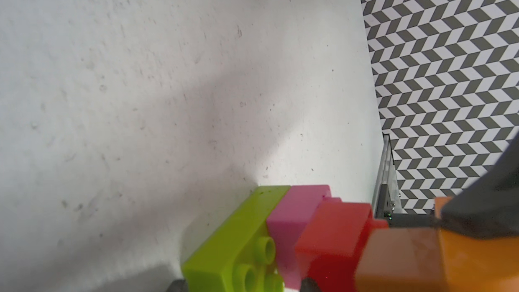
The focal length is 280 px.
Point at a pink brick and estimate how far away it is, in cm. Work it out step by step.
Position in the image: (286, 222)
Edges: (278, 268), (306, 185)
Size in the image = √((306 - 278)² + (268 - 185)²) = 88 px
Physical size ≈ 3.8 cm
Depth = focal length × physical size / size in the image = 280 × 3.8 / 88 = 12.1 cm
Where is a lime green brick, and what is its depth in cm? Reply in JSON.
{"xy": [231, 274], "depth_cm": 9.5}
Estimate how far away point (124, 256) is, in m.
0.08
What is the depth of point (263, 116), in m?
0.16
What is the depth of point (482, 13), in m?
0.52
